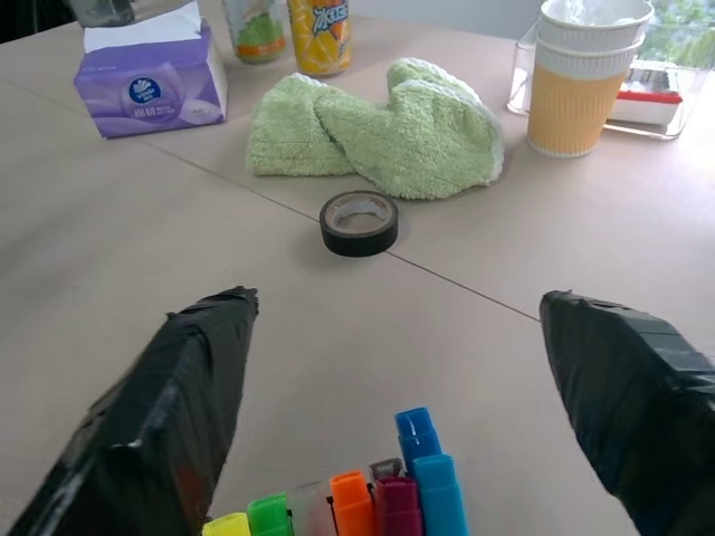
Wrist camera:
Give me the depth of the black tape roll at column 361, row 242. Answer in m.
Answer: 0.275
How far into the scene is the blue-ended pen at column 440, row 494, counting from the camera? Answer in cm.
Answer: 12.7
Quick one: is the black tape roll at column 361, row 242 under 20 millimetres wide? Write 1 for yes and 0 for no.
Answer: 0
